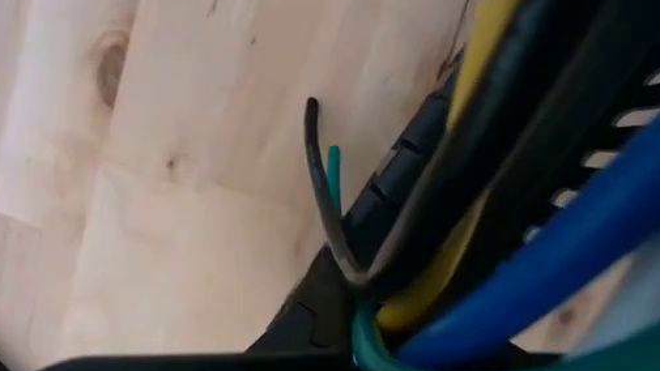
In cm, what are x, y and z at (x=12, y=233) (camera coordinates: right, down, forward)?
(-12.9, 1.9, 16.6)

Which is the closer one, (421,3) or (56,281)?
(421,3)

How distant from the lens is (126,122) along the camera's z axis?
156 mm

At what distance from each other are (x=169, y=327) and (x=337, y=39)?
125 mm

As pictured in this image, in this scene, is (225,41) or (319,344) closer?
(319,344)

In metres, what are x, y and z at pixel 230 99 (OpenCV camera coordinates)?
(-0.035, -0.030, 0.151)

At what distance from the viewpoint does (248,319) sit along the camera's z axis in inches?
6.21

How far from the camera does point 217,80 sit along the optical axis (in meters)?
0.150

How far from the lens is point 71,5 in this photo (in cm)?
15.4

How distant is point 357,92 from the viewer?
0.145 metres

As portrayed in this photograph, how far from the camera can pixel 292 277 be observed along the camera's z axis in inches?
6.07

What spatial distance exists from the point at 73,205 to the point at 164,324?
0.058 metres

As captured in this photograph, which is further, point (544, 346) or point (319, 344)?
point (544, 346)

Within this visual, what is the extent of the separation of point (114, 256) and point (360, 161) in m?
0.102

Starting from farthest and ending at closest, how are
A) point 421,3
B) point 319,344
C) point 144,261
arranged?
point 144,261, point 421,3, point 319,344

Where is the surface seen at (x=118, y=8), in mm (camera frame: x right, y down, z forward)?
(-77, -64, 152)

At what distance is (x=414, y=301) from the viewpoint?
6.5cm

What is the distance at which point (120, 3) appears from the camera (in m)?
0.152

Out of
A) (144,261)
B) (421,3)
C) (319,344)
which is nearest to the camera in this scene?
(319,344)

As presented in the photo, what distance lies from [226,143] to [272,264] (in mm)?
47

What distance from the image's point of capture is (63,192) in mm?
162

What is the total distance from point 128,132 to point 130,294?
0.207ft
